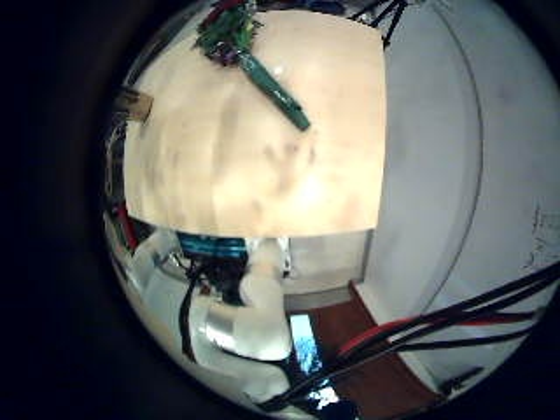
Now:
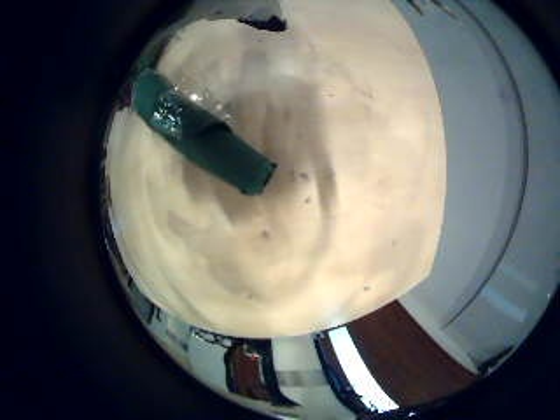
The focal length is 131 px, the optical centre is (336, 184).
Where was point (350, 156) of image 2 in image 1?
[335, 131]
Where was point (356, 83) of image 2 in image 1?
[343, 107]
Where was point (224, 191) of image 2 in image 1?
[289, 128]
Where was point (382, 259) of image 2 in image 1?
[340, 184]
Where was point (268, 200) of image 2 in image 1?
[303, 136]
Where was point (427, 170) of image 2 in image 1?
[370, 149]
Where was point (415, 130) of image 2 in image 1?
[366, 129]
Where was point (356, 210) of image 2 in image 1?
[332, 151]
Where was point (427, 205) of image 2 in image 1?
[369, 166]
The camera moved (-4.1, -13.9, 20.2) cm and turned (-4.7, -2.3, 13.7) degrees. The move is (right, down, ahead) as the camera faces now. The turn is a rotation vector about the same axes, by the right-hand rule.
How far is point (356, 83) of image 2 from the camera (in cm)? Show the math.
Match in image 1: (343, 107)
Lens distortion: too large to triangulate
Estimated depth ~ 10.9 cm
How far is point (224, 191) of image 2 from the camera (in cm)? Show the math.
Match in image 1: (289, 128)
Lens distortion: too large to triangulate
Estimated depth ~ 9.2 cm
